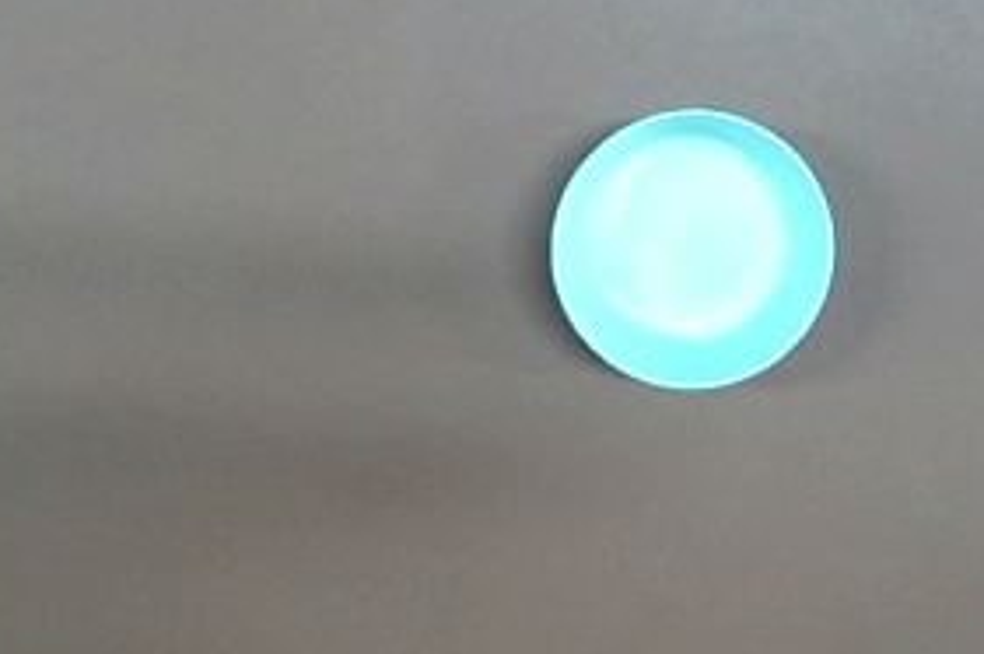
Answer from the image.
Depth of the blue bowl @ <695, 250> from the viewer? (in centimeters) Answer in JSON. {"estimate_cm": 60.7}
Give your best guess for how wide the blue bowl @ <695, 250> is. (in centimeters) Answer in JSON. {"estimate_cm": 12.1}
